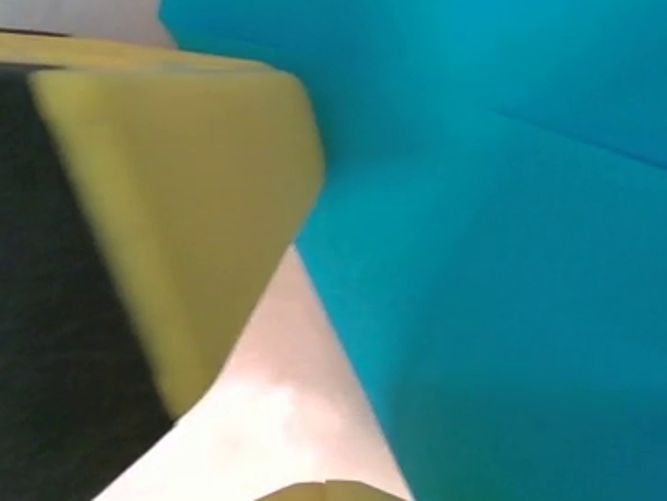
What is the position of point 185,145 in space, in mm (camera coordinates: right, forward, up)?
(-14, 66, 10)

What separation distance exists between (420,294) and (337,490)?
0.027 m

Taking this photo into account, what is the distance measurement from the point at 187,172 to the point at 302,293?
4.6cm

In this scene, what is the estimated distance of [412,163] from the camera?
93 mm

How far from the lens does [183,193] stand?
66mm

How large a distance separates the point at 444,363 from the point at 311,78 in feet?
0.139

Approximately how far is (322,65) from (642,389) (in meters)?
0.057

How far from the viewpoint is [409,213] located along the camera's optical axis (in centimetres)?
9.5

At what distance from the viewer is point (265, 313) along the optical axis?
0.116 metres

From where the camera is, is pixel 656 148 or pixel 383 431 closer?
pixel 656 148

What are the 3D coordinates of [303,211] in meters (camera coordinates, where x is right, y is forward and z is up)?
(-0.004, 0.090, 0.005)

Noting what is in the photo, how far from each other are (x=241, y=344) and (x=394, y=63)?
5.4cm

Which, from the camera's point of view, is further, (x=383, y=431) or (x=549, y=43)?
(x=383, y=431)

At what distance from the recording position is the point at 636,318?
0.265 ft

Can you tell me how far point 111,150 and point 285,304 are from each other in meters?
0.058

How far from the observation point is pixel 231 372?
0.406 feet

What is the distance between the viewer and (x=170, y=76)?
0.065 meters

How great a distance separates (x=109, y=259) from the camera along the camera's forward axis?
5.9 centimetres

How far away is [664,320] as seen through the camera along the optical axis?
3.11 inches

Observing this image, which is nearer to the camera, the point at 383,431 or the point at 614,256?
the point at 614,256

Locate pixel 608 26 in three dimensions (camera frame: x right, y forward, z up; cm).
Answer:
(2.9, 7.5, 2.3)

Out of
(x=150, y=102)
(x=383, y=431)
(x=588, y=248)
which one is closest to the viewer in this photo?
(x=150, y=102)

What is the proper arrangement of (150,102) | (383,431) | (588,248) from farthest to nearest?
(383,431) > (588,248) > (150,102)
